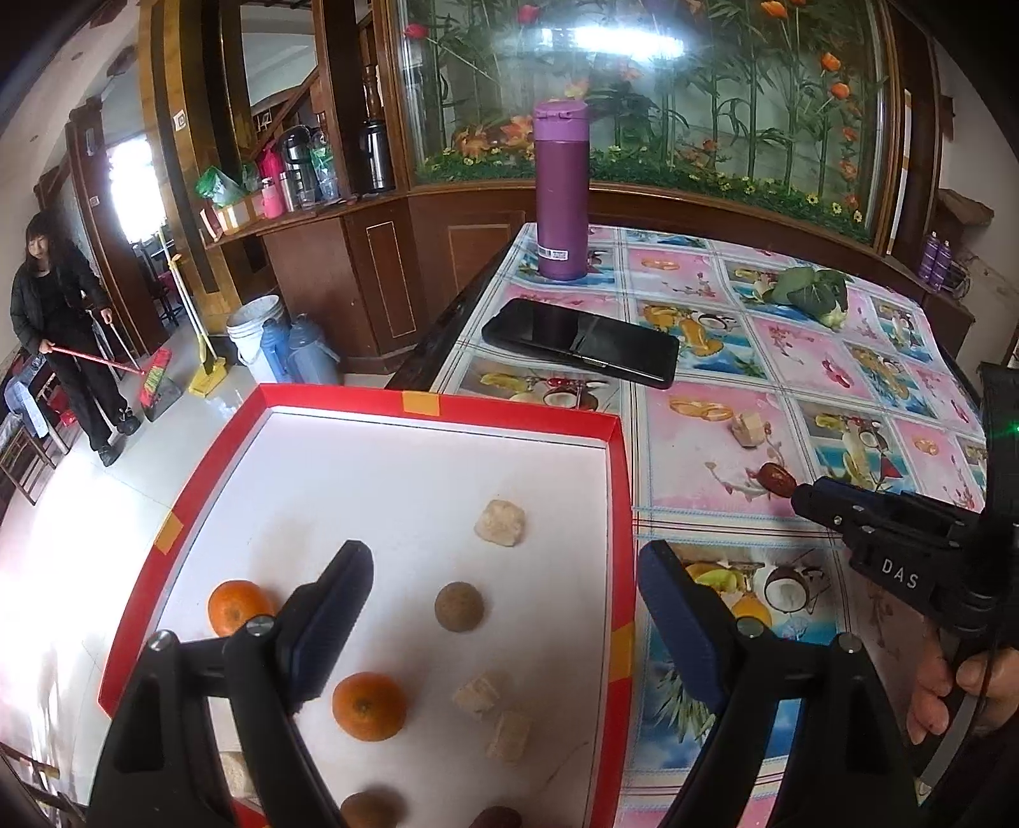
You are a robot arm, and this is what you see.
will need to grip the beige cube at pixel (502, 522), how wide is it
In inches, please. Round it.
Approx. 1 inch

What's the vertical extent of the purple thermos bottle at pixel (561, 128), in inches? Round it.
Approx. 8 inches

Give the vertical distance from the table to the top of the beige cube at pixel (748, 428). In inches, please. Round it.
Approx. 1 inch

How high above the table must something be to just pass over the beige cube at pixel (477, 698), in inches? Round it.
Approx. 1 inch

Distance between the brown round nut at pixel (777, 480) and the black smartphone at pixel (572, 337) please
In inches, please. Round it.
Approx. 8 inches

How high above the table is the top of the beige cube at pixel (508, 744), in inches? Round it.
Approx. 1 inch

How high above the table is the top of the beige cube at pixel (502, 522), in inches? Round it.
Approx. 1 inch

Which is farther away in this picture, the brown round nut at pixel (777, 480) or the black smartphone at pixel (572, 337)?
The black smartphone

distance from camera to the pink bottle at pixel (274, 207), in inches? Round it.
Approx. 47 inches

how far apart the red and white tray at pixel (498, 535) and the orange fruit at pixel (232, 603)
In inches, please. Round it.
Approx. 5 inches

